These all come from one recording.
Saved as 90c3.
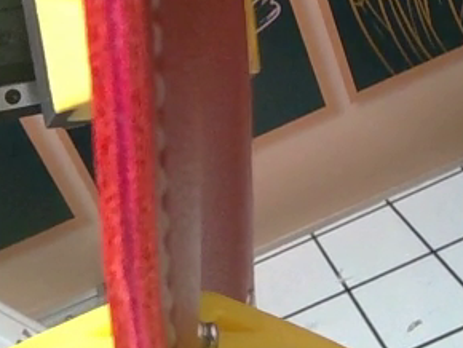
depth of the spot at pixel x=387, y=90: 82.8 centimeters.
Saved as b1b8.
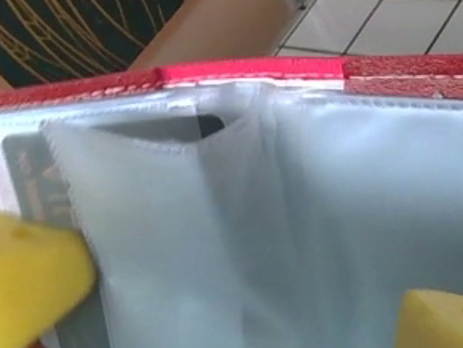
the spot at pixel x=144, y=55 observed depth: 78.9 centimeters.
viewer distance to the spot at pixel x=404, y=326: 9.7 centimeters.
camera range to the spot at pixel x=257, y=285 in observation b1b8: 14.1 centimeters.
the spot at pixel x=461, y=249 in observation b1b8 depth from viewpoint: 11.8 centimeters.
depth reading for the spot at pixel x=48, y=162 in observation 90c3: 76.0 centimeters.
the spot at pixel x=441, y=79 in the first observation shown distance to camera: 83.9 centimeters.
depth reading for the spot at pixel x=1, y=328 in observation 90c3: 48.8 centimeters.
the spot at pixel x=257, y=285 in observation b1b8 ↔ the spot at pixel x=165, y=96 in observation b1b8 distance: 4.5 centimeters.
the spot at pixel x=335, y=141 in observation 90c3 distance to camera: 84.5 centimeters.
